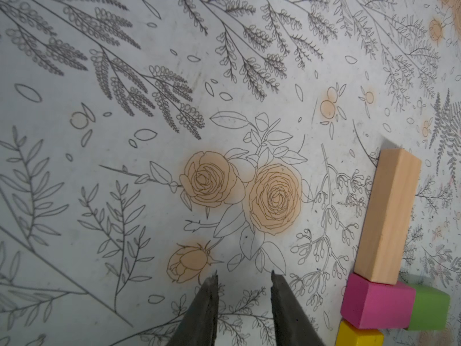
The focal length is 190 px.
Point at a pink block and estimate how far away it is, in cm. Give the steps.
Location: (377, 305)
Opposite edges: (373, 328), (381, 283)
Apparent size = sqrt((381 - 373)^2 + (328 - 283)^2) = 46 px
Real size: about 2.9 cm
Distance from the camera = focal length * real size / apparent size = 190 * 2.9 / 46 = 12.0 cm
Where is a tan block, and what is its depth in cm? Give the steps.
Location: (398, 167)
Opposite edges: (374, 282), (402, 149)
Apparent size = sqrt((402 - 374)^2 + (282 - 149)^2) = 136 px
Real size: about 8.7 cm
Distance from the camera = focal length * real size / apparent size = 190 * 8.7 / 136 = 12.2 cm
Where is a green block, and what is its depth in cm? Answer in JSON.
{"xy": [429, 316], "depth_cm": 16.1}
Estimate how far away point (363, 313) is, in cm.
12.6
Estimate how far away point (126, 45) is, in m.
0.079
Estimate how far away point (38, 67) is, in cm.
6.9
